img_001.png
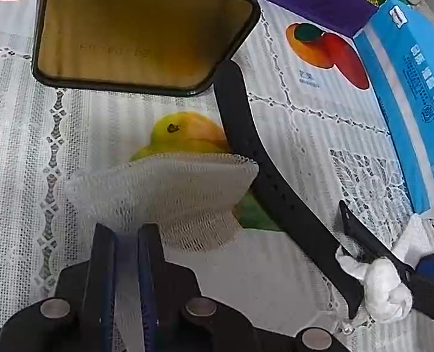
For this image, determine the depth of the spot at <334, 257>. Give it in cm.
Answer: Approximately 17.1 centimeters
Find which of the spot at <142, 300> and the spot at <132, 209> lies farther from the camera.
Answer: The spot at <132, 209>
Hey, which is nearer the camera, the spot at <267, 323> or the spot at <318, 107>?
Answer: The spot at <267, 323>
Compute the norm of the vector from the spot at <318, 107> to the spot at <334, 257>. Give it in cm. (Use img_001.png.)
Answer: Approximately 9.4 centimeters
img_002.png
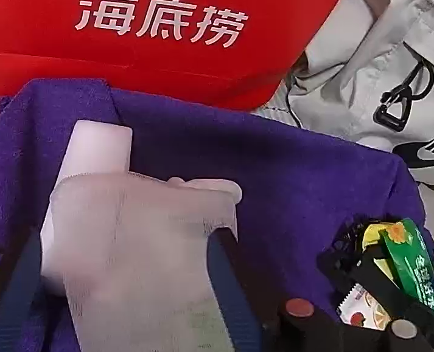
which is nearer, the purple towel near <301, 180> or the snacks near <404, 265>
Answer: The snacks
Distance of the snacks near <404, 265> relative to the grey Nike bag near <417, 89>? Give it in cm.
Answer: Approximately 14.0 centimeters
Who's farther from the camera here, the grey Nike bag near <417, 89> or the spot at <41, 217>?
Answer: The grey Nike bag near <417, 89>
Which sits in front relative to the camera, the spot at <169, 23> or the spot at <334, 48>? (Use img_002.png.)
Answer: The spot at <169, 23>
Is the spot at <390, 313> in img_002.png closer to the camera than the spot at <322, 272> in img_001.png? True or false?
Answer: False
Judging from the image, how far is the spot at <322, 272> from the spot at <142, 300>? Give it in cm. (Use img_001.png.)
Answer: Approximately 10.6 centimeters
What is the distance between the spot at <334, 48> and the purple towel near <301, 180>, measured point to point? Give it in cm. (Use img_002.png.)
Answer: Approximately 10.7 centimeters
